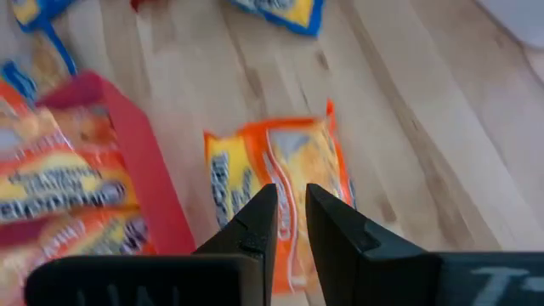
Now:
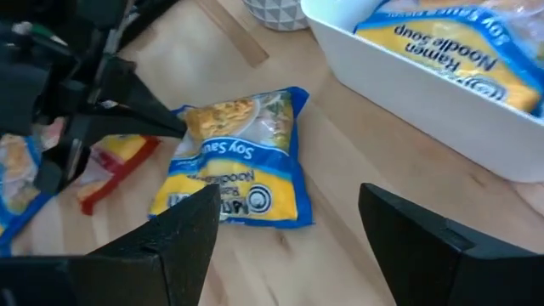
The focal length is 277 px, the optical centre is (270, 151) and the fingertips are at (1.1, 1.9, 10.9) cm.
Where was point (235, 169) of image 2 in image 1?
out of view
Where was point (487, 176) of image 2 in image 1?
[506, 39]
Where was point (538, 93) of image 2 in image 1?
out of view
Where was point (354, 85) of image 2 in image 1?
out of view
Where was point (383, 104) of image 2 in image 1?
out of view
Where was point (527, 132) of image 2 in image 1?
out of view
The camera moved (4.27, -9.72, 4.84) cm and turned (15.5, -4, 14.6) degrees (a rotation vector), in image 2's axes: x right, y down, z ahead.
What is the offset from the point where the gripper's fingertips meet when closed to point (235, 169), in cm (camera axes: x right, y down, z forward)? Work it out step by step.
Same point in image 1: out of view, so can't triangulate
Estimated depth ≈ 21.5 cm
Right of the camera = (x - centre x) * depth / focal length = (235 - 270) * 21.5 / 277 = -2.7 cm
Down from the camera = (y - centre y) * depth / focal length = (169 - 151) * 21.5 / 277 = 1.4 cm
From the fingertips = (right, down, depth) - fingertips = (-2.7, 1.4, 21.5) - (1.1, 1.9, 10.9) = (-3.8, -0.5, 10.6) cm
Between the fingers? no
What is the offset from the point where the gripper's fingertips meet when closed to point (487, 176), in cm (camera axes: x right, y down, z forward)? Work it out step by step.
Same point in image 1: (506, 39)
Lens distortion: small
With the camera's turn undone = (506, 39) rotated by (-15.5, 4, -14.6) degrees = (490, 60)
Parallax in y = 60 - 176 = -116 px
Pixels from centre = 60 - 151 = -91 px
Depth = (focal length * move down - pixels from centre * move ahead) / parallax = (277 * (-9.72) - (-91) * 4.84) / (-116) = (-2692.44 - (-440.44)) / (-116) = -2252 / (-116) = 19.4 cm
Right of the camera ≈ 15.4 cm
Down from the camera ≈ 1.8 cm
From the fingertips = (right, down, depth) - fingertips = (15.4, 1.8, 19.4) - (1.1, 1.9, 10.9) = (14.3, -0.1, 8.5) cm
Between the fingers? no
